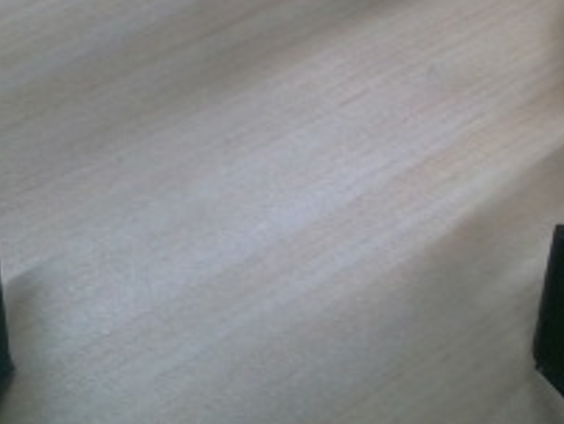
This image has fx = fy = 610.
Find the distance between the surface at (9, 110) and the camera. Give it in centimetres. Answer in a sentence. The surface at (9, 110) appears at a camera distance of 11.1 cm.
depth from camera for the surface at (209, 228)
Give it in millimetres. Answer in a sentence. Looking through the camera, the surface at (209, 228) is about 108 mm away.
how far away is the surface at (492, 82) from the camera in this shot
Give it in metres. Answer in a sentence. The surface at (492, 82) sits 0.130 m from the camera.
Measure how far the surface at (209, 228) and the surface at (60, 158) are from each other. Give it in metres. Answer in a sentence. From the surface at (209, 228) to the surface at (60, 158) it is 0.031 m.
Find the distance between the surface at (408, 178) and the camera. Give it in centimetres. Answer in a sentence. The camera sees the surface at (408, 178) at a depth of 11.9 cm.
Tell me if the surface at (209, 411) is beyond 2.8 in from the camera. Yes.
